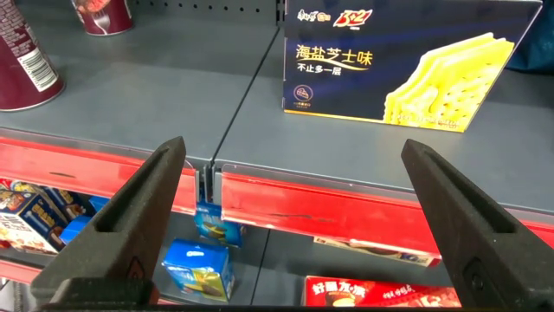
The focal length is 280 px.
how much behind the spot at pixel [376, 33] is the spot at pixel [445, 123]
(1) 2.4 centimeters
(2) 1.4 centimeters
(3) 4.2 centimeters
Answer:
(3)
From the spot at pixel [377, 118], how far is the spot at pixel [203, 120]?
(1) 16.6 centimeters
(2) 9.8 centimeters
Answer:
(1)
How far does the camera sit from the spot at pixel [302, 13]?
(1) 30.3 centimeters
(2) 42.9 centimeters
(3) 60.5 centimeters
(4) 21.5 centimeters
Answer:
(4)
